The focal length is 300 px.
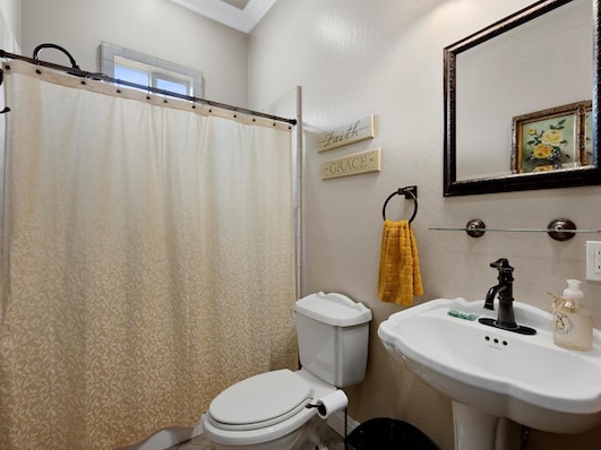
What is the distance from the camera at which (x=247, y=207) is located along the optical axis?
1812 millimetres

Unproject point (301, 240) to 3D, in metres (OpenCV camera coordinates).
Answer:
(0.01, 0.10, 2.02)

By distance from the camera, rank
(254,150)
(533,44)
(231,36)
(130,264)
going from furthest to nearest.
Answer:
(231,36)
(254,150)
(130,264)
(533,44)

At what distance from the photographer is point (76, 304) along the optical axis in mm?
1373

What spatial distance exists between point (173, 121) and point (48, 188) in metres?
0.63

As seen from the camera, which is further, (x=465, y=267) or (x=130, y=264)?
(x=130, y=264)

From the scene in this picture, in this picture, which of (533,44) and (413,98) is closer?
(533,44)

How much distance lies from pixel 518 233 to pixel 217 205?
1421mm

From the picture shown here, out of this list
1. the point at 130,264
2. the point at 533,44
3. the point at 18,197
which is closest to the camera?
the point at 533,44

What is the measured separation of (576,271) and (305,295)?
1.45 m

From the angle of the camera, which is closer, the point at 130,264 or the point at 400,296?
the point at 400,296

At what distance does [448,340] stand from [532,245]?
0.41 m

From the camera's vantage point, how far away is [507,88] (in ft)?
3.33

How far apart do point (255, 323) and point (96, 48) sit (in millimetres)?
2084

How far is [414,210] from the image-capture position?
1.29 m

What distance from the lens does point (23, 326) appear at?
1.26m

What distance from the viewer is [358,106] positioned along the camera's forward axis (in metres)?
1.57

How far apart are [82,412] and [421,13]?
2.31 m

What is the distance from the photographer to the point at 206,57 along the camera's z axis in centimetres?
243

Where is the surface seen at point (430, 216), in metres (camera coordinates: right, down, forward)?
(0.55, -0.04, 1.24)

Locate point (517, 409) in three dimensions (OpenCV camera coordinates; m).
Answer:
(0.48, 0.41, 0.64)

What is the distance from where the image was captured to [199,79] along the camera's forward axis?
2.38m

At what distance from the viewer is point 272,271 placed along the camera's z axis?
6.19 feet
